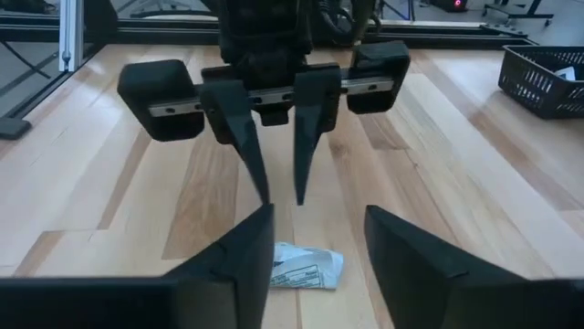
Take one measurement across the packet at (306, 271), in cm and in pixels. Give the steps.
Real span ~ 2.7 cm
Edges: (304, 288), (310, 247)
Apparent span = sqrt((310 - 304)**2 + (288 - 247)**2) = 41 px
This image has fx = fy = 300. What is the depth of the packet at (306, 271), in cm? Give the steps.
Distance from the camera = focal length * real span / apparent span = 300 * 2.7 / 41 = 19.8 cm
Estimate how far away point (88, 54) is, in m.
0.447
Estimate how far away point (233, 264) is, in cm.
6.4
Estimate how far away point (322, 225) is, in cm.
22.2
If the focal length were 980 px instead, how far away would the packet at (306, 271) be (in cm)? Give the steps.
Distance from the camera = focal length * real span / apparent span = 980 * 2.7 / 41 = 64.5 cm
